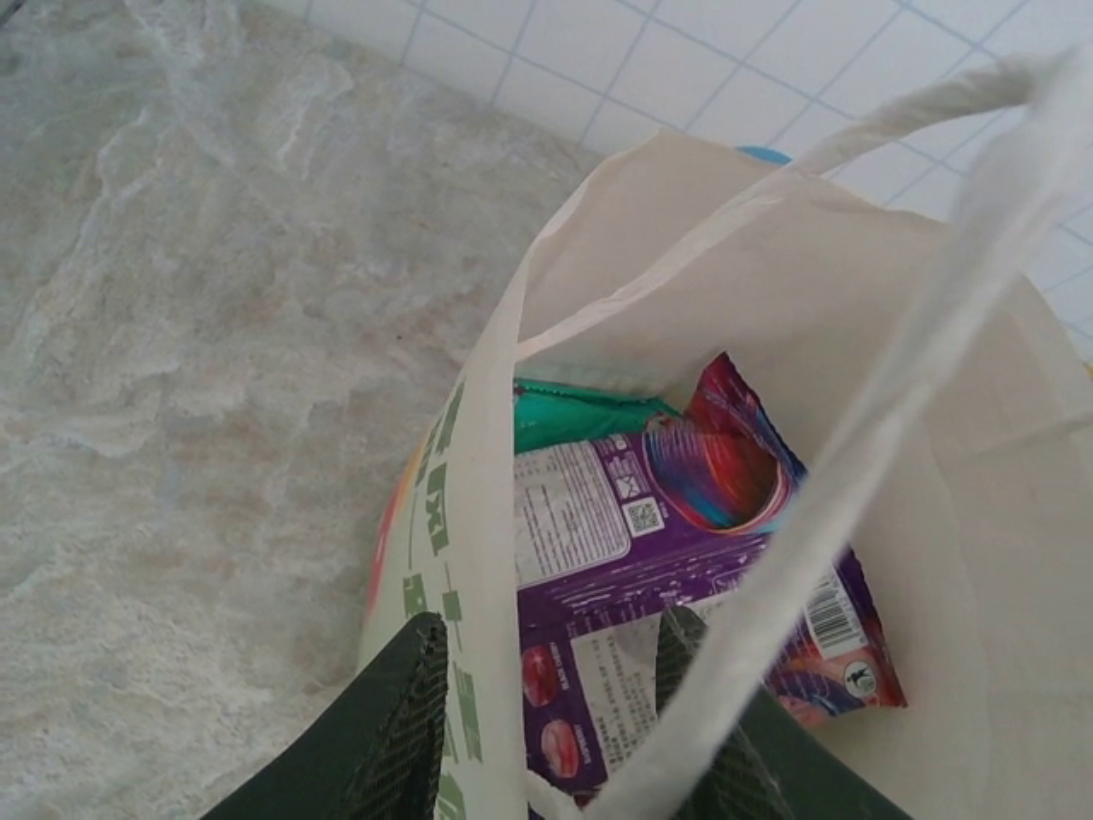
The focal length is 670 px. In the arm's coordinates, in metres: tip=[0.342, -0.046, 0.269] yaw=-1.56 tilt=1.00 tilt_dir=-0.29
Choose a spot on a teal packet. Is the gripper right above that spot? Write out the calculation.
Teal packet: at (555, 414)
Where the gripper would land: (527, 651)
Gap right in the image ≈ 0.067 m
Gap up in the image ≈ 0.113 m
Image right, in the arm's axes = (cos(yaw), sin(yaw)) = (cos(-1.56), sin(-1.56)) = (0.011, -1.000)
Image up, in the arm's axes = (-sin(yaw), cos(yaw)) = (1.000, 0.011)
Move = gap right × image right + gap up × image up = 0.067 × (0.011, -1.000) + 0.113 × (1.000, 0.011) = (0.114, -0.066) m
Goal = tip + move = (0.342, -0.046) + (0.114, -0.066) = (0.456, -0.112) m
Distance to move = √(0.114² + (-0.066)²) = 0.132 m
Lined up (within 0.02 m)? 0.132 ≥ 0.02, so no
